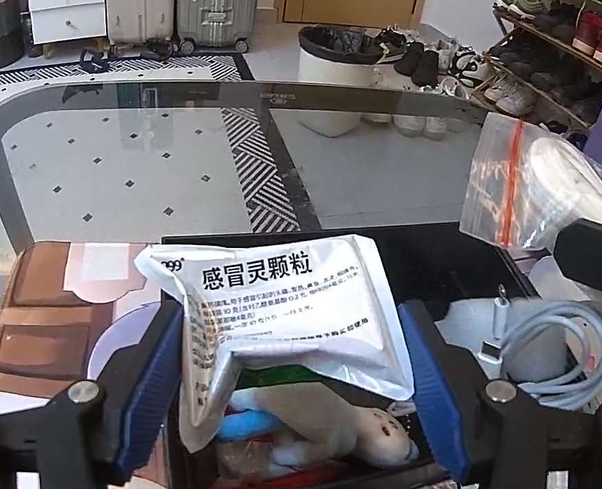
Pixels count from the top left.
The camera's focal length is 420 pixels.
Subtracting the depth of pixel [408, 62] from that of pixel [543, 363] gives -161 cm.
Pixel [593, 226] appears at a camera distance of 10 cm.
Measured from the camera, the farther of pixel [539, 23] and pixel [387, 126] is pixel [539, 23].
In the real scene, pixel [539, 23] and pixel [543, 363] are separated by 165 cm, point to point.
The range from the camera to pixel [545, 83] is 133 cm.
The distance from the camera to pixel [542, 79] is 133 cm.
